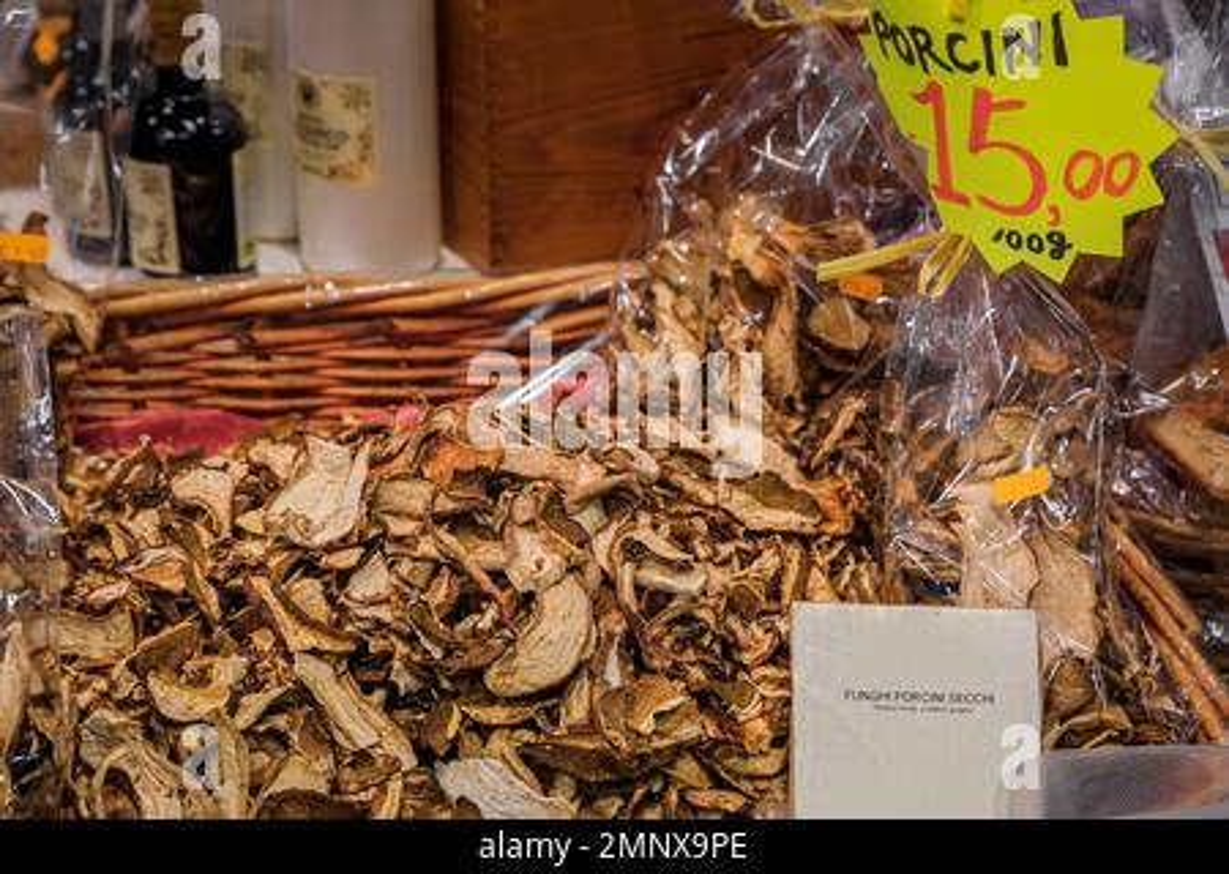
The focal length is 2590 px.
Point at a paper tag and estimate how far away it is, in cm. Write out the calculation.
Location: (913, 711)
Opposite edges: (793, 719), (1039, 703)
Size in pixels = sqrt((1039 - 793)^2 + (719 - 703)^2) = 247 px
Physical size ≈ 10.0 cm
Distance from the camera = focal length * physical size / size in pixels = 2590 * 10.0 / 247 = 104.9 cm
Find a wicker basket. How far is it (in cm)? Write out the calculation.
Location: (320, 342)
Opposite edges: (64, 375), (604, 309)
Size in pixels = sqrt((604 - 64)^2 + (375 - 309)^2) = 544 px
Physical size ≈ 27.7 cm
Distance from the camera = focal length * physical size / size in pixels = 2590 * 27.7 / 544 = 131.9 cm
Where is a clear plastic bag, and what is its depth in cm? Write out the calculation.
Location: (1017, 495)
Opposite edges: (951, 288), (1104, 741)
Size in pixels = sqrt((1104 - 951)^2 + (741 - 288)^2) = 478 px
Physical size ≈ 20.5 cm
Distance from the camera = focal length * physical size / size in pixels = 2590 * 20.5 / 478 = 111.1 cm
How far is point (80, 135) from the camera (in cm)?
134.5
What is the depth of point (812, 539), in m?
1.118
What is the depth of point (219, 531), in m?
1.099
